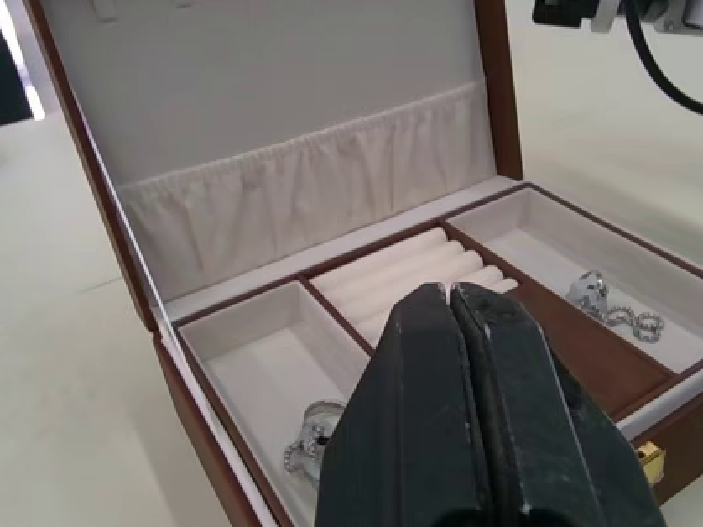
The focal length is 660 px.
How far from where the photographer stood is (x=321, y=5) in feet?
1.040

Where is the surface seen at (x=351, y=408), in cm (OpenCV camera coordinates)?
(0.0, 1.5, 7.1)

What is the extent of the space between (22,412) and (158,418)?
7.3 centimetres

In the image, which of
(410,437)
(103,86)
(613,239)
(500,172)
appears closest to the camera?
(410,437)

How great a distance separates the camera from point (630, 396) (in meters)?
0.244

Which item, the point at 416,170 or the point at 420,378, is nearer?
the point at 420,378

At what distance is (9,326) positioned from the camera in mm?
406

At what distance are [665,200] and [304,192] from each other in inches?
10.64

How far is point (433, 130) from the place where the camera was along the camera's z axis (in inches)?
14.51

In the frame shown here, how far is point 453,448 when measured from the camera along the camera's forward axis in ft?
0.202

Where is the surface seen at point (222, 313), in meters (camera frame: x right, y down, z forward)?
(-0.059, 0.023, 0.309)

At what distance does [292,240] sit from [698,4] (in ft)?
0.842

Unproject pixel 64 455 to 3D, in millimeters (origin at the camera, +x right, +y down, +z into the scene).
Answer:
(-137, 92, 326)

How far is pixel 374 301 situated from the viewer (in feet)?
1.021

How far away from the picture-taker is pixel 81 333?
1.299ft

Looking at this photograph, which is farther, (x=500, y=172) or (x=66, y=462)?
(x=500, y=172)

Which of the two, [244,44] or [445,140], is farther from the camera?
[445,140]

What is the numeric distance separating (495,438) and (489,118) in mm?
342

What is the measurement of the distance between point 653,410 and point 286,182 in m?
0.201

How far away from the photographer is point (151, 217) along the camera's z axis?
31.4 centimetres

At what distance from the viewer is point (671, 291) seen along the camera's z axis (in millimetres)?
298

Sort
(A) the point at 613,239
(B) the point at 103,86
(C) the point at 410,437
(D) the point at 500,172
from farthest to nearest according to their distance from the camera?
(D) the point at 500,172 > (A) the point at 613,239 > (B) the point at 103,86 > (C) the point at 410,437

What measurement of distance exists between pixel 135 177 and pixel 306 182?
0.085 m
